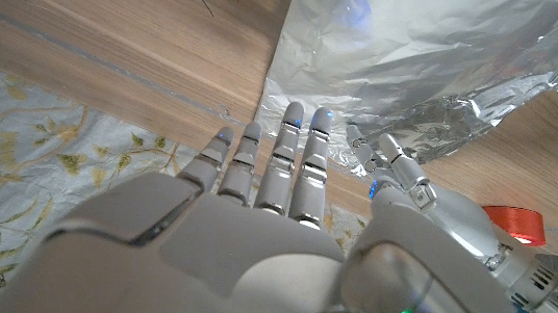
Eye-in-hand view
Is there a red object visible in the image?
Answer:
Yes, at the right side.
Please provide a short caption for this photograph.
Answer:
Robotic hands reach over a wooden surface with a sheet of foil.
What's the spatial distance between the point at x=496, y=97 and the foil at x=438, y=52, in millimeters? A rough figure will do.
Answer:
Roughly 66 mm in a straight line.
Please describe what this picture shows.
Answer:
The picture shows robotic hands with silver-grey fingers above a wooden surface that is partly covered by a shiny sheet of foil and a leaf-patterned cloth or sheet.
